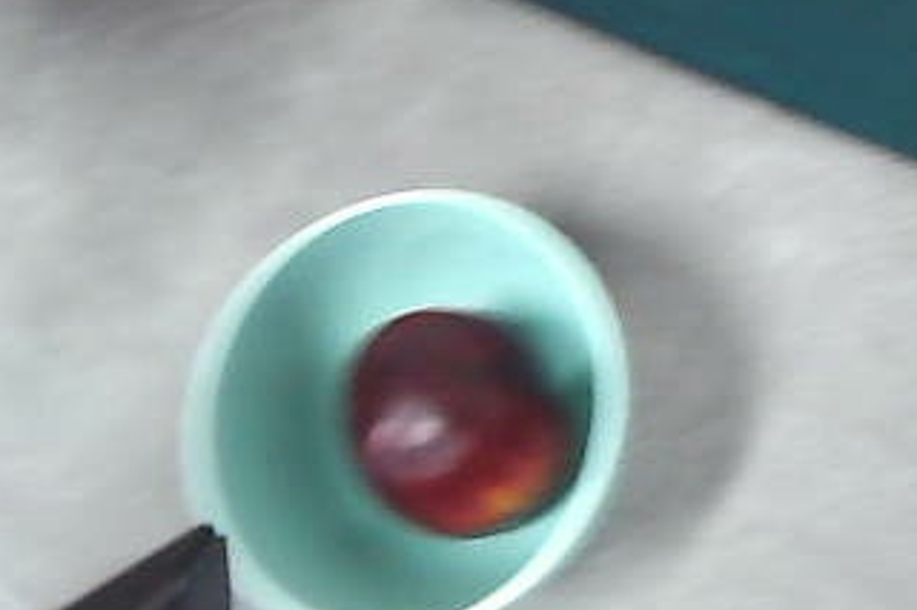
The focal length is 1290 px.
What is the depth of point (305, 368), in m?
0.373
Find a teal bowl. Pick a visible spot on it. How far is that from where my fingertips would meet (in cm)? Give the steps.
Where the fingertips would meet: pixel (597, 563), depth: about 12.3 cm
Teal bowl: pixel (325, 559), depth: about 33.9 cm
Ahead = object depth - fingertip depth = 33.9 - 12.3 = 21.6 cm
Right of the fingertips: about -7.0 cm
Down from the fingertips: about 5.1 cm
Distance = sqrt(ahead^2 + right^2 + down^2) = sqrt(21.6^2 + (-7.0)^2 + 5.1^2) = 23.3 cm
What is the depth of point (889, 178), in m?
0.375
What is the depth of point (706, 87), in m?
0.403
